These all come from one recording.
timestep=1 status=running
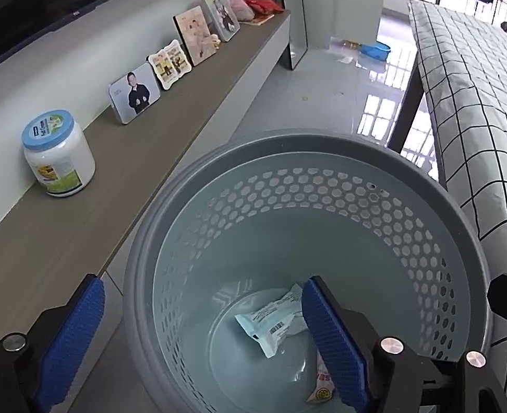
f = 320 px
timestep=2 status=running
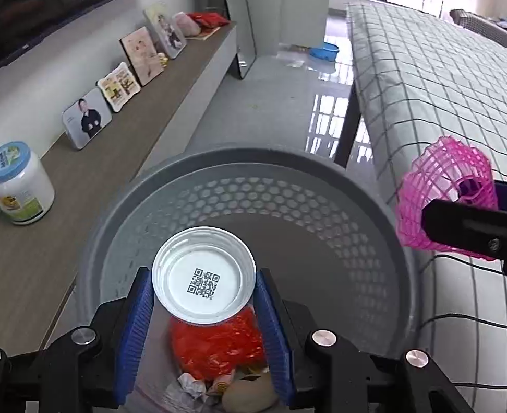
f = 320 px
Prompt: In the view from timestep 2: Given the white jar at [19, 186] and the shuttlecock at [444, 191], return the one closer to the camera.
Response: The shuttlecock.

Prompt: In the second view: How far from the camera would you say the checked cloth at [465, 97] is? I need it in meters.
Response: 0.403m.

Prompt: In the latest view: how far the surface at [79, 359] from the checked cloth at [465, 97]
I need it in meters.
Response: 0.549m.

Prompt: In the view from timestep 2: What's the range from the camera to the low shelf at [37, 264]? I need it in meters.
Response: 0.546m.

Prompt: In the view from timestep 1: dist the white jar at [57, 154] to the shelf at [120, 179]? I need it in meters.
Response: 0.161m.

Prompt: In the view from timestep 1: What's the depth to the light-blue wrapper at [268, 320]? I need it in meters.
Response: 0.389m.

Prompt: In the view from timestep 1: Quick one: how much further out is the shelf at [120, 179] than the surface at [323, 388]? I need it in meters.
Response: 0.314m.

